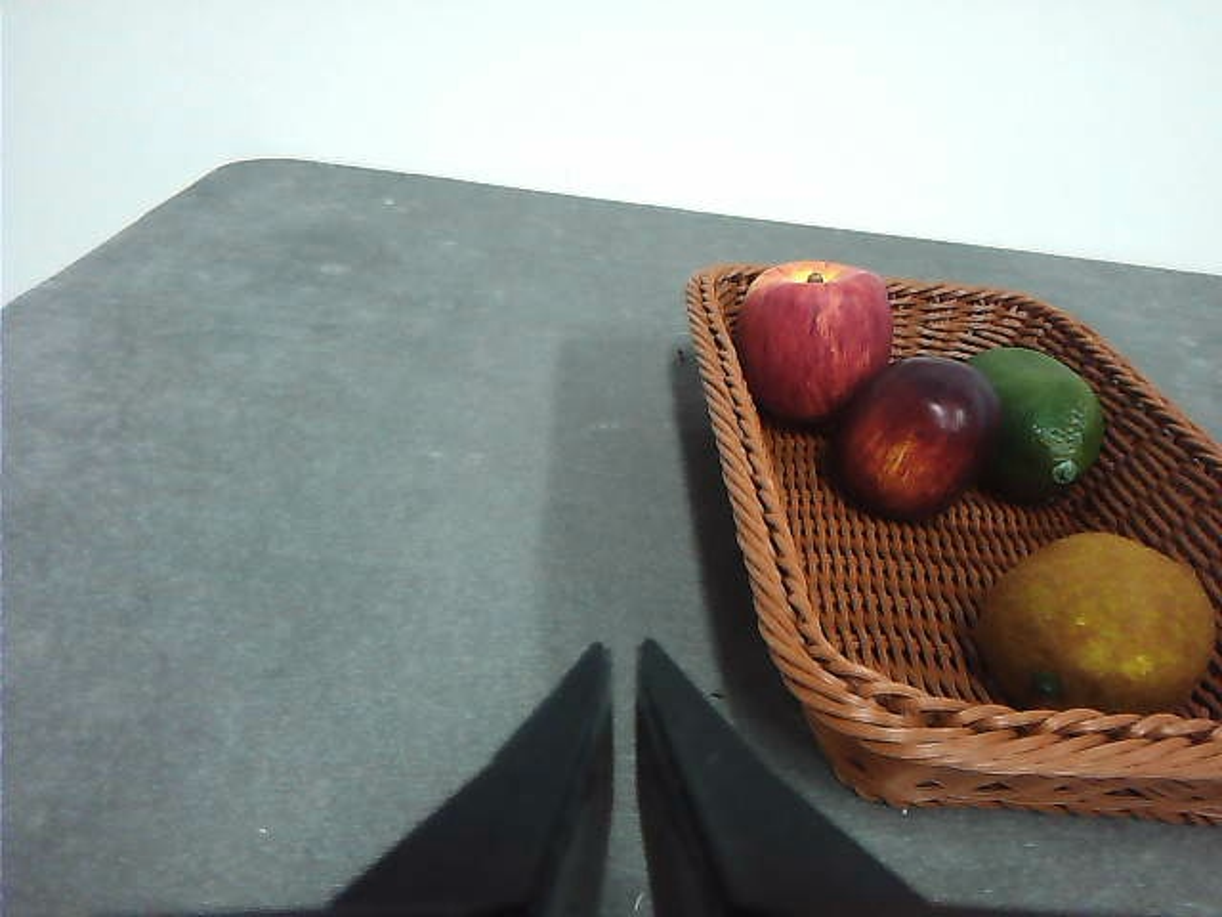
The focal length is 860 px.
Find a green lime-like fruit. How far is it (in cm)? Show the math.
Pixel: (1041, 421)
Opposite edges: (1001, 428), (1103, 411)
Apparent span = √((1103 - 1001)² + (428 - 411)²) = 103 px
Actual span ≈ 4.2 cm
Depth = focal length × actual span / apparent span = 860 × 4.2 / 103 = 35.1 cm
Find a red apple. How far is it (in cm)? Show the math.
Pixel: (816, 341)
Opposite edges: (807, 262), (824, 418)
Apparent span = √((824 - 807)² + (418 - 262)²) = 157 px
Actual span ≈ 7.2 cm
Depth = focal length × actual span / apparent span = 860 × 7.2 / 157 = 39.4 cm
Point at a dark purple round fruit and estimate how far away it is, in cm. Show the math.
Pixel: (913, 434)
Opposite edges: (855, 498), (980, 372)
Apparent span = √((980 - 855)² + (498 - 372)²) = 177 px
Actual span ≈ 6.9 cm
Depth = focal length × actual span / apparent span = 860 × 6.9 / 177 = 33.5 cm
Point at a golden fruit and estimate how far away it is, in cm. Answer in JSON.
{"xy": [1093, 621], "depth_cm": 25.1}
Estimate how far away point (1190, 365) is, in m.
0.570
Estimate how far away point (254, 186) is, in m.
0.647
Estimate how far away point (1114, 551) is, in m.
0.272
